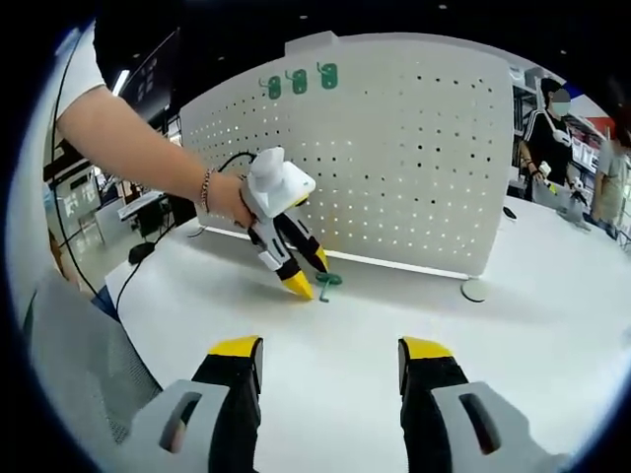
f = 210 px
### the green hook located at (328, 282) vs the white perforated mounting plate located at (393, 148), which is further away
the green hook

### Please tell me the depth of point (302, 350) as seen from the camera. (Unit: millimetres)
222 mm

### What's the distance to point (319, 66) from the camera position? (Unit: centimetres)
23.5 cm

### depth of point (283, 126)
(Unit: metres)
0.310 m

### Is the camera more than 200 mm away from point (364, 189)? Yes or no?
yes

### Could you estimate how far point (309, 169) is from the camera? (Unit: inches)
13.1 in

